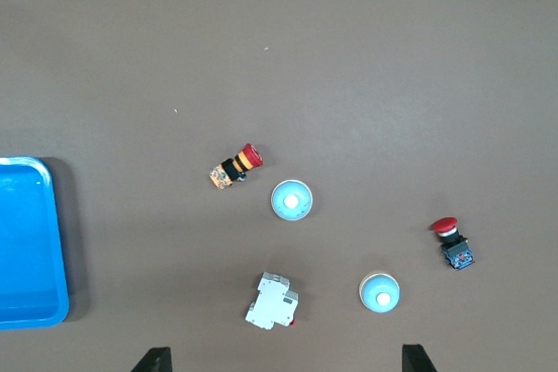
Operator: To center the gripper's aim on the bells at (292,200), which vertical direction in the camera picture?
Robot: up
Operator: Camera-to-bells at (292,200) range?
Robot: 0.588 m
